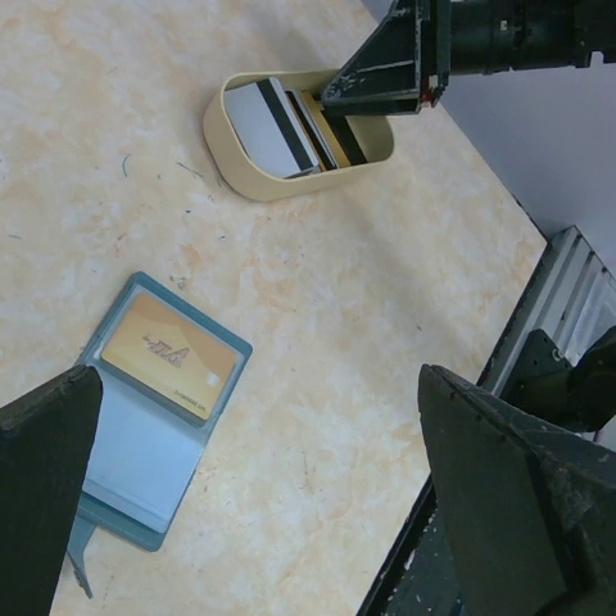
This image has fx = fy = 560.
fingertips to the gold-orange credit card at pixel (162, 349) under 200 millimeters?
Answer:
no
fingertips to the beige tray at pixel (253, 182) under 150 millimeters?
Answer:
no
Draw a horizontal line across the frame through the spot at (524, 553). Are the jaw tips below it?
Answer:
no
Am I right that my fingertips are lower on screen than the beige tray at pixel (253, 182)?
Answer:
yes
